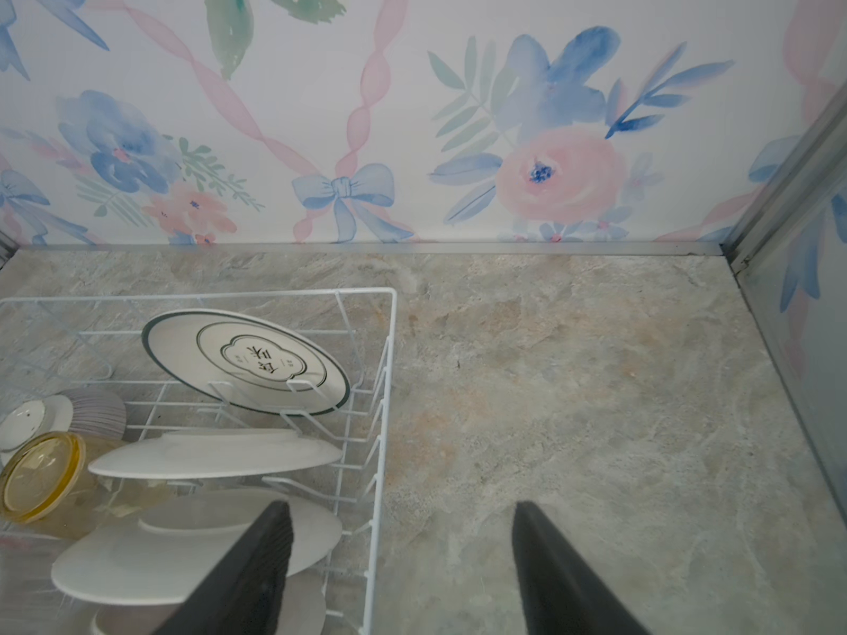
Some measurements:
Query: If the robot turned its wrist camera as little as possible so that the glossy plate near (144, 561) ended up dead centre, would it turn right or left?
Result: Left.
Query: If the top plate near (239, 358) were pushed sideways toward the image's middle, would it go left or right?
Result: Right.
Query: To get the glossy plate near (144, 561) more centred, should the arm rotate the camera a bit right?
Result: No.
